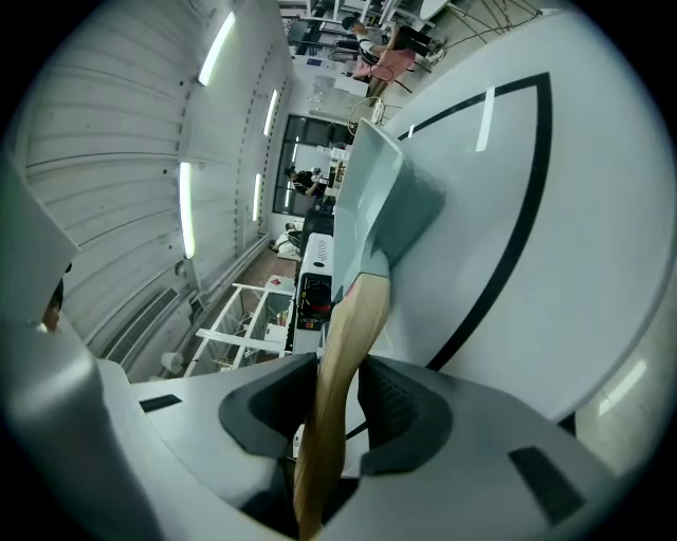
camera proximity the spot at pixel (x=193, y=309) vs the handle: the handle
